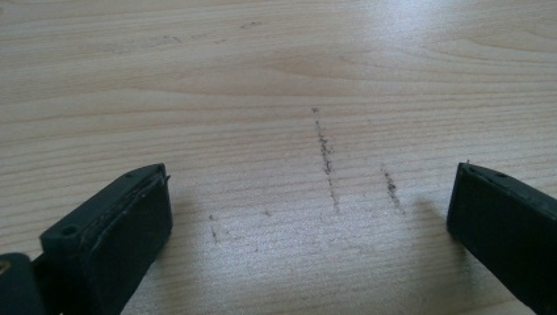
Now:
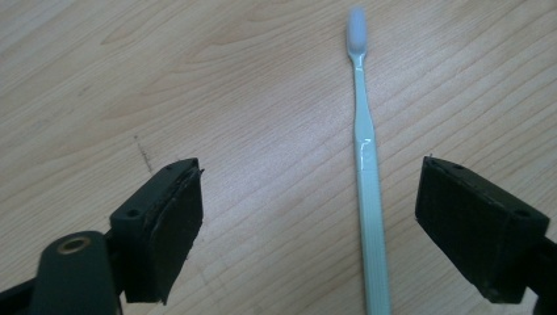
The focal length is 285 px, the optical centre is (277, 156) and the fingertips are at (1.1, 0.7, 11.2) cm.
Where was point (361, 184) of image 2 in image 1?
out of view
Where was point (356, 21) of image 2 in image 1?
out of view
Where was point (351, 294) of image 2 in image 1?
out of view
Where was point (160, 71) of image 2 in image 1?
[378, 42]
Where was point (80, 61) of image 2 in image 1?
out of view
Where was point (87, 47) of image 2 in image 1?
out of view
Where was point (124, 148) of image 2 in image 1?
[289, 119]
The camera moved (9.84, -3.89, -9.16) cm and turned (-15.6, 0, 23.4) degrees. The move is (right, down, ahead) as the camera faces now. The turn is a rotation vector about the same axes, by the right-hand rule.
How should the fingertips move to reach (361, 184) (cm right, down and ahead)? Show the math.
Match in image 1: out of view, so can't triangulate
Depth ≈ 16.7 cm
Right of the camera = (x − centre x) × depth / focal length = (361 − 277) × 16.7 / 285 = 4.9 cm
Down from the camera = (y − centre y) × depth / focal length = (184 − 156) × 16.7 / 285 = 1.6 cm
Offset = (right, down, depth) − fingertips = (4.9, 1.6, 16.7) − (1.1, 0.7, 11.2) = (3.8, 0.9, 5.5) cm
Is that point where the fingertips would close? no
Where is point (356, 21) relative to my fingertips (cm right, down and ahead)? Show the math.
Match in image 1: out of view, so can't triangulate
Depth ≈ 17.4 cm
Right of the camera = (x − centre x) × depth / focal length = (356 − 277) × 17.4 / 285 = 4.8 cm
Down from the camera = (y − centre y) × depth / focal length = (21 − 156) × 17.4 / 285 = -8.2 cm
Offset = (right, down, depth) − fingertips = (4.8, -8.2, 17.4) − (1.1, 0.7, 11.2) = (3.7, -8.9, 6.2) cm
Is that point where the fingertips would close? no
